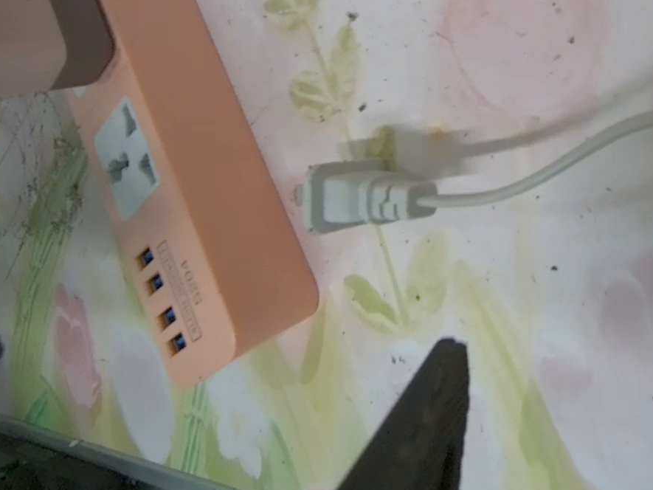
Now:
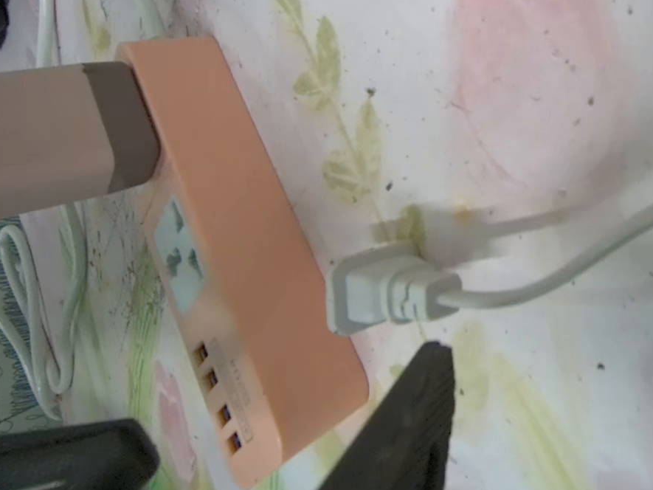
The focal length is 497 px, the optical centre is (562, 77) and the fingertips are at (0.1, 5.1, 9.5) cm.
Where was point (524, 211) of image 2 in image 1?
[498, 133]
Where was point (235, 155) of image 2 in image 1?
[193, 67]
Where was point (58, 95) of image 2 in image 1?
out of view
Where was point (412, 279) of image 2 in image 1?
[393, 183]
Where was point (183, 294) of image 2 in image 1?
[126, 200]
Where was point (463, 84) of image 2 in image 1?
[451, 16]
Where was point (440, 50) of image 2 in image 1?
out of view
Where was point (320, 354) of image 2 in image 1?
[273, 263]
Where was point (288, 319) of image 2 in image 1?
[246, 226]
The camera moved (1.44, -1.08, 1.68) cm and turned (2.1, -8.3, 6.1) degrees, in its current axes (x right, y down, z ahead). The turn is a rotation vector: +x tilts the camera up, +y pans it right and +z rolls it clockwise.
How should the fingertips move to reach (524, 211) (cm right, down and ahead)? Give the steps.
In image 1: (498, 133)
Lens distortion: small, but non-square pixels can throw off triangulation
Estimated depth ≈ 12.9 cm
Right of the camera ≈ -1.0 cm
Down from the camera ≈ 3.2 cm
Offset = (right, down, depth) - fingertips = (-1.0, 3.2, 12.9) - (0.1, 5.1, 9.5) = (-1.1, -1.9, 3.4) cm
Is that point where the fingertips would close? no
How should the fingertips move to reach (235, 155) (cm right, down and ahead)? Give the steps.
In image 1: (193, 67)
Lens distortion: small
Without the rotation = (193, 67) rotated by (-2.1, 8.3, -6.1) degrees = (296, 118)
Parallax in x = 296 - 235 = 61 px
Pixels from centre = 296 - 562 = -266 px
Depth = (focal length × move right - pixels from centre × move ahead) / parallax = (497 × 1.44 - (-266) × 1.68) / 61 = (715.68 - (-446.88)) / 61 = 1162.56 / 61 = 19.1 cm
Right of the camera ≈ -12.6 cm
Down from the camera ≈ 2.8 cm
Offset = (right, down, depth) - fingertips = (-12.6, 2.8, 19.1) - (0.1, 5.1, 9.5) = (-12.7, -2.3, 9.6) cm
Is that point where the fingertips would close? no
